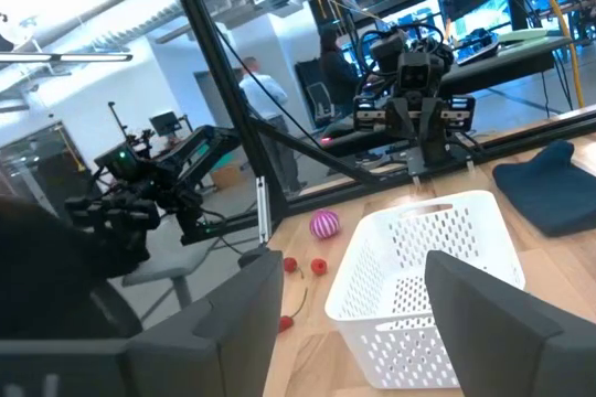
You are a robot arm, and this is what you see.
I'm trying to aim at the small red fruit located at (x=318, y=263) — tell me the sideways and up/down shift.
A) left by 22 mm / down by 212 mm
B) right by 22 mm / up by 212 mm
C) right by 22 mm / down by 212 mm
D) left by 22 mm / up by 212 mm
A)
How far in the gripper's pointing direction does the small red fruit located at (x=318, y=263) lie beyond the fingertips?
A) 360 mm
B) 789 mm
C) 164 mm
A)
